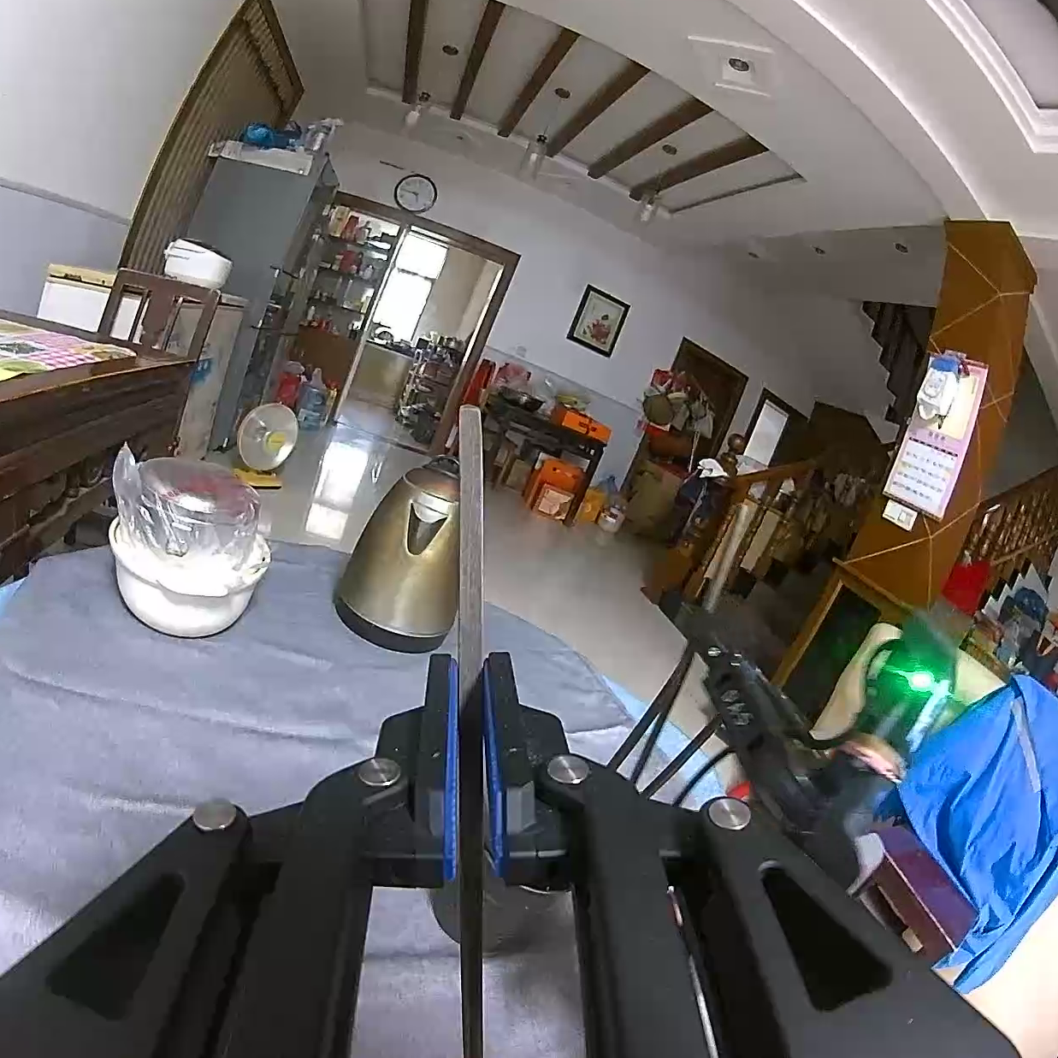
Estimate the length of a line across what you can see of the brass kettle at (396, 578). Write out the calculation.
Physical size ~ 19.8 cm
Endpoints: (396, 481), (396, 650)
Size in pixels = 650 - 481 = 169 px
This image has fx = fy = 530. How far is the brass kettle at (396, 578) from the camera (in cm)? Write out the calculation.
Distance from the camera = focal length * physical size / size in pixels = 530 * 19.8 / 169 = 62.1 cm
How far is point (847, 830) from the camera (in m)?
0.123
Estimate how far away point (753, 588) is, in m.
3.049
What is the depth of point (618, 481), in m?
4.988
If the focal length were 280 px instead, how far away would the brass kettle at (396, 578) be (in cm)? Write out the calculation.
Distance from the camera = focal length * physical size / size in pixels = 280 * 19.8 / 169 = 32.8 cm
